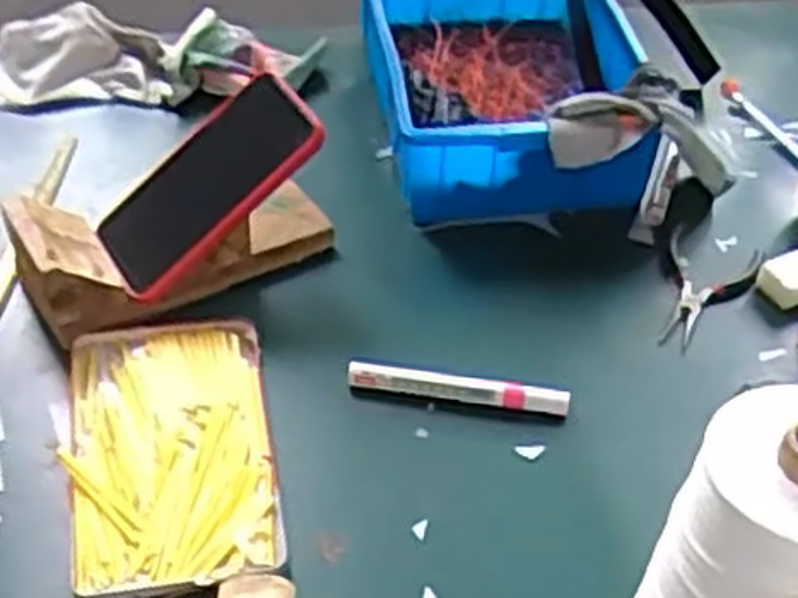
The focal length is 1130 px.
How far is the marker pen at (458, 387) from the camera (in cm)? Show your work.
Edge pixels: (347, 374), (570, 405)
Real span across the view ≈ 14.4 cm
Span in the image = √((570 − 347)² + (405 − 374)²) = 225 px
Depth = focal length × real span ÷ span in the image = 1130 × 14.4 ÷ 225 = 72.3 cm
